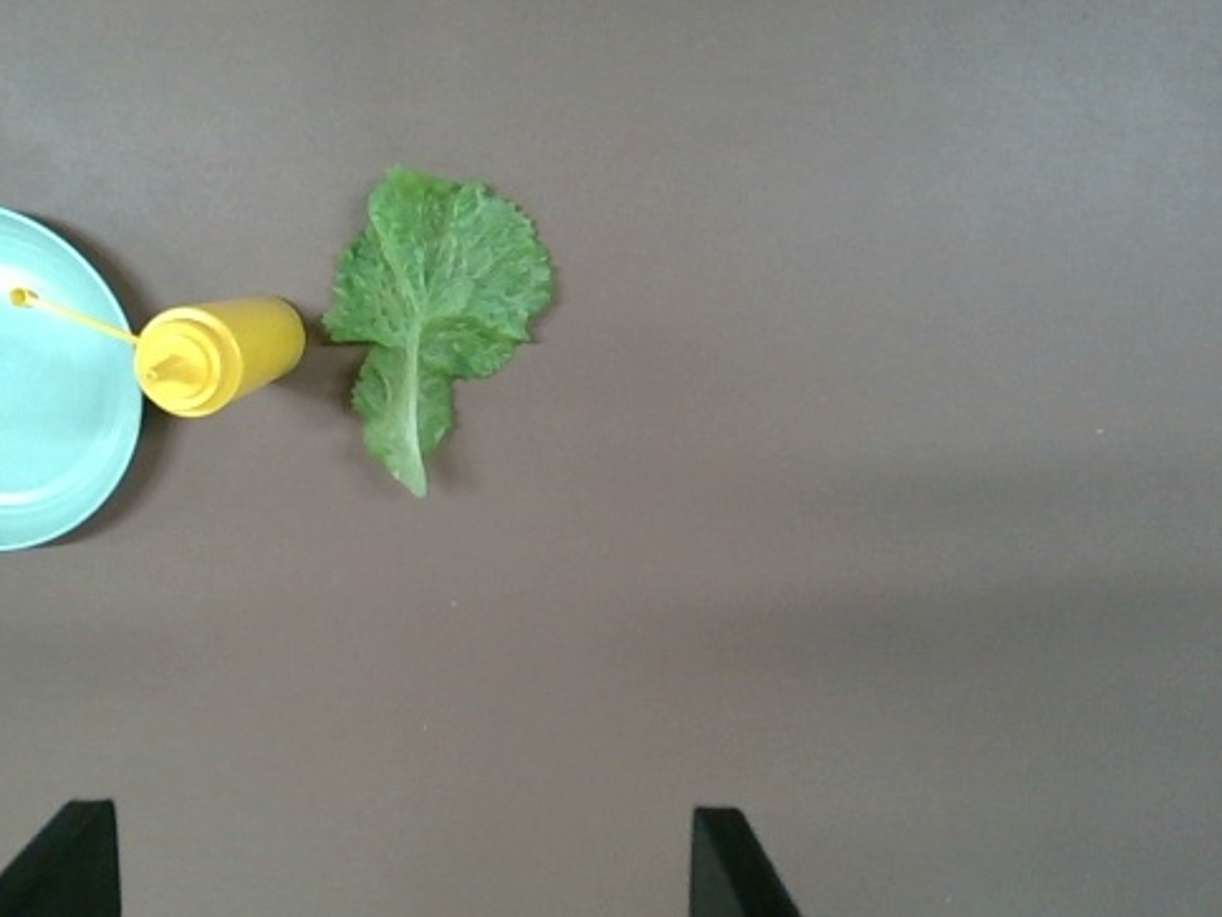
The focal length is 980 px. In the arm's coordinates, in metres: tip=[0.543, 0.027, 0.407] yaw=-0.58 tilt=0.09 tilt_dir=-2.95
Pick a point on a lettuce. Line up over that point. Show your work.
Lettuce: at (440, 286)
Spot straight below the gripper: (499, 450)
Offset right in the image: about -0.031 m
Offset up in the image: about 0.093 m
Image right, in the arm's axes = (cos(yaw), sin(yaw)) = (cos(-0.58), sin(-0.58)) = (0.836, -0.548)
Image up, in the arm's axes = (-sin(yaw), cos(yaw)) = (0.548, 0.836)
Move = offset right * image right + offset up * image up = -0.031 * (0.836, -0.548) + 0.093 * (0.548, 0.836) = (0.025, 0.095) m
Goal = tip + move = (0.543, 0.027) + (0.025, 0.095) = (0.568, 0.122) m
Length of the move = sqrt(0.025^2 + 0.095^2) = 0.098 m
Lined up to begin with (within 0.02 m)? 0.098 >= 0.02, so no
